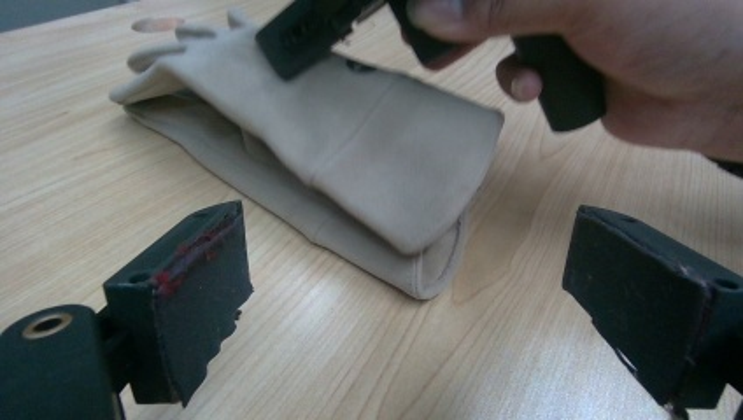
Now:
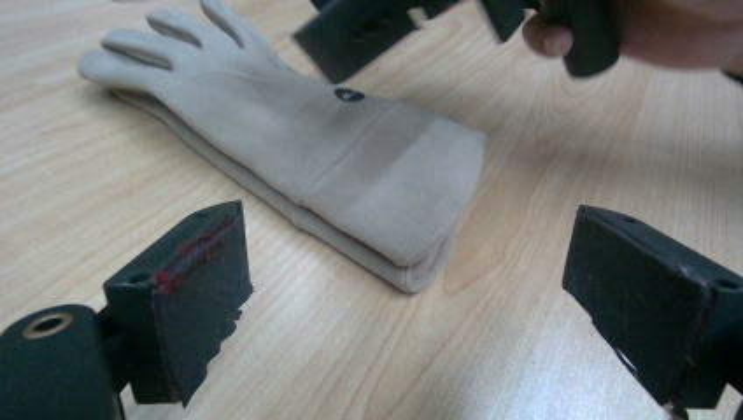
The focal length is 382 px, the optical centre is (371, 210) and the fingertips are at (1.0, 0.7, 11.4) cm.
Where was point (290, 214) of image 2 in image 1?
[305, 230]
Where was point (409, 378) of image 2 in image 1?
[418, 385]
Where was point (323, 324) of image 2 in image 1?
[336, 334]
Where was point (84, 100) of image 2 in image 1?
[112, 126]
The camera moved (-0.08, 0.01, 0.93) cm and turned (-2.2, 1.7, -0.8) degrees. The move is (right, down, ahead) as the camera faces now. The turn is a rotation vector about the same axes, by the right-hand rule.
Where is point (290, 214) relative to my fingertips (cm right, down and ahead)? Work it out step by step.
In image 1: (305, 230)
Lens distortion: small
With the camera's turn undone = (305, 230) rotated by (2.2, -1.7, 0.8) degrees = (293, 214)
Parallax in x = 293 - 290 = 3 px, too small to triangulate
Depth ≈ 17.3 cm
Right of the camera = (x - centre x) * depth / focal length = (290 - 371) * 17.3 / 382 = -3.7 cm
Down from the camera = (y - centre y) * depth / focal length = (214 - 210) * 17.3 / 382 = 0.2 cm
From the fingertips = (right, down, depth) - fingertips = (-3.7, 0.2, 17.3) - (1.0, 0.7, 11.4) = (-4.7, -0.5, 5.9) cm
Would the fingertips close on that exact spot? no
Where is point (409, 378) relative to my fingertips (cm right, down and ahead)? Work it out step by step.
In image 1: (418, 385)
Lens distortion: small, but there's too little parallax to triangulate reliably
Depth ≈ 13.0 cm
Right of the camera = (x - centre x) * depth / focal length = (409 - 371) * 13.0 / 382 = 1.3 cm
Down from the camera = (y - centre y) * depth / focal length = (378 - 210) * 13.0 / 382 = 5.7 cm
From the fingertips = (right, down, depth) - fingertips = (1.3, 5.7, 13.0) - (1.0, 0.7, 11.4) = (0.3, 5.0, 1.6) cm
Would the fingertips close on that exact spot? no
